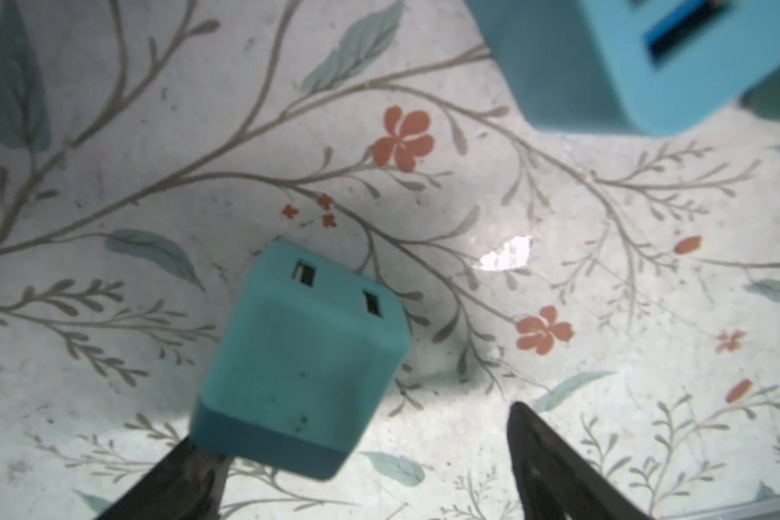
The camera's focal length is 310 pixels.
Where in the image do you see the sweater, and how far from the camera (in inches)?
Not in this picture.
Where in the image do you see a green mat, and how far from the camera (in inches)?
Green mat not visible.
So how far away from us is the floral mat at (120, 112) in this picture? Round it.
Around 3 inches.
